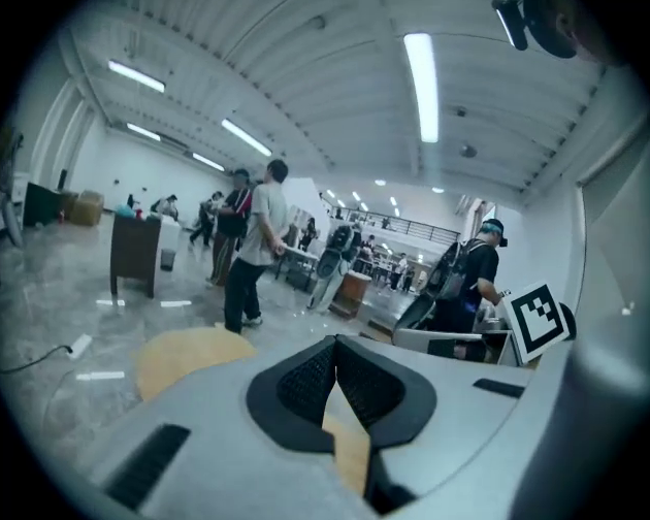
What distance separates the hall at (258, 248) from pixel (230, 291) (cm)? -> 44
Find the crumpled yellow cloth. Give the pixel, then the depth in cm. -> Can't see any crumpled yellow cloth
